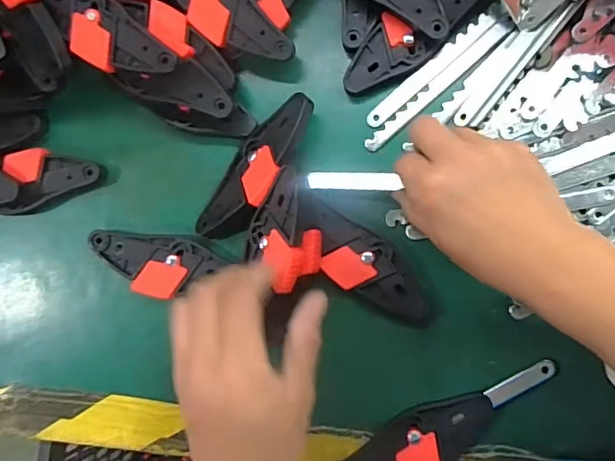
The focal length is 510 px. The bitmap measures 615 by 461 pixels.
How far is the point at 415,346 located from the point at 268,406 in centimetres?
13.0

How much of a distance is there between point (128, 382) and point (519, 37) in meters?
0.403

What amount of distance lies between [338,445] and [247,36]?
0.309m

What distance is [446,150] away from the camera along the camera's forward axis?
289mm

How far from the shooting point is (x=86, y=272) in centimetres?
43.0

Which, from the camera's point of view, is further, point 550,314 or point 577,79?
point 577,79

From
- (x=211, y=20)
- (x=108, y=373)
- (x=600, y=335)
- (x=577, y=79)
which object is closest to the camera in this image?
(x=600, y=335)

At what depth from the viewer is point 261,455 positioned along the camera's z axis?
28.7cm

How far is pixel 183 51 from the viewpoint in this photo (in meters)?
0.374

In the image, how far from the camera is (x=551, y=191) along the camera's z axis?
0.278 metres

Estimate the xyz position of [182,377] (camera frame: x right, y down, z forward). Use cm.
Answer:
(-7.2, 8.6, 30.2)

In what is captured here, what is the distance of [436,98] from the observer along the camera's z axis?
14.78 inches

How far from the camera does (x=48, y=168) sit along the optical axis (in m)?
0.422

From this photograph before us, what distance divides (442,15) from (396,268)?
0.184 meters

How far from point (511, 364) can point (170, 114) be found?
316 millimetres

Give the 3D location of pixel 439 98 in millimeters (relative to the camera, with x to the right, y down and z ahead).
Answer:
(100, -100, 375)

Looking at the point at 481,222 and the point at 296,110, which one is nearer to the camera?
the point at 481,222

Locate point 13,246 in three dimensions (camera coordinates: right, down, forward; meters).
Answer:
(-0.241, 0.013, 0.436)

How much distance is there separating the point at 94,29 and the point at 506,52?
0.296 meters

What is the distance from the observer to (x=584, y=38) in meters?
0.337

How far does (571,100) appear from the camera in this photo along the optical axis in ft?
1.123

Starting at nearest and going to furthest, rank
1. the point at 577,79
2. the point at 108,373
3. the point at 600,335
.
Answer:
the point at 600,335
the point at 577,79
the point at 108,373
